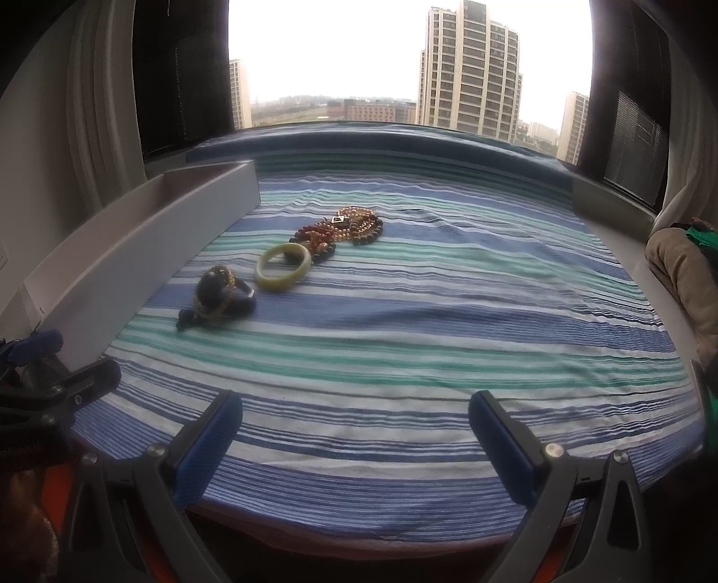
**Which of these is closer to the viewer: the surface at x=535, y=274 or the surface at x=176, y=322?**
the surface at x=176, y=322

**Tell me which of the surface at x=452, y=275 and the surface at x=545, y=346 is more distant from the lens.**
the surface at x=452, y=275

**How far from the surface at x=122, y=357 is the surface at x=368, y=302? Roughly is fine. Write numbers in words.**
twelve inches

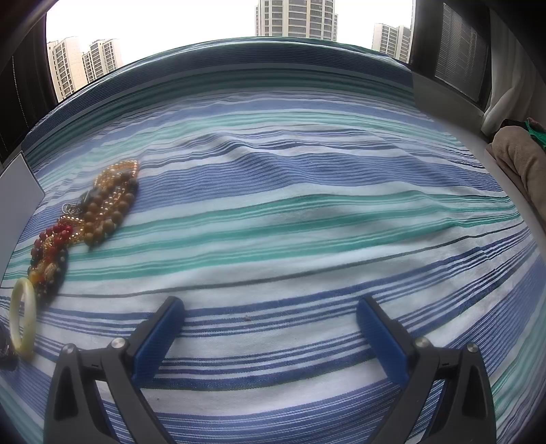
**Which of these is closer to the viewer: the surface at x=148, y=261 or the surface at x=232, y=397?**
the surface at x=232, y=397

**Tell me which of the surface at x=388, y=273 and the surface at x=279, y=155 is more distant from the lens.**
the surface at x=279, y=155

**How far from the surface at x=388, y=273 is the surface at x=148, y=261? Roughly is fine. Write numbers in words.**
six inches

